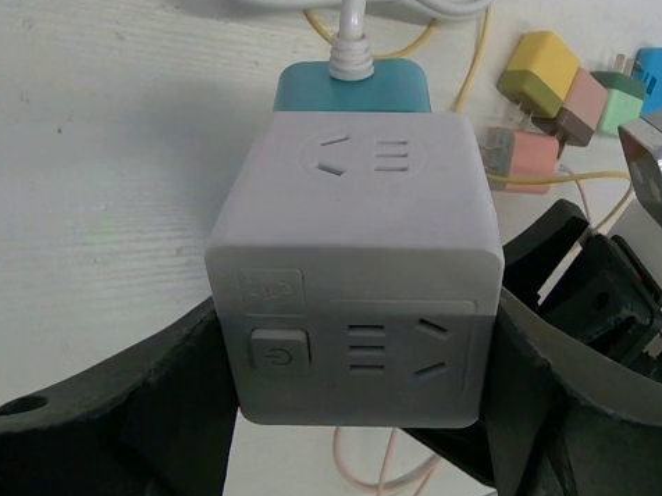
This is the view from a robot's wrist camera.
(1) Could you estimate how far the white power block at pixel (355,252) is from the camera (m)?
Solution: Depth: 0.103 meters.
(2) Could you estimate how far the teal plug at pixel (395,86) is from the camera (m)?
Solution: Depth: 0.180 meters.
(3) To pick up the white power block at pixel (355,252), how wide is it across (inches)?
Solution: Maybe 2.3 inches.
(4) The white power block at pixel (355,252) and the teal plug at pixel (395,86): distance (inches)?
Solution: Around 3.5 inches.
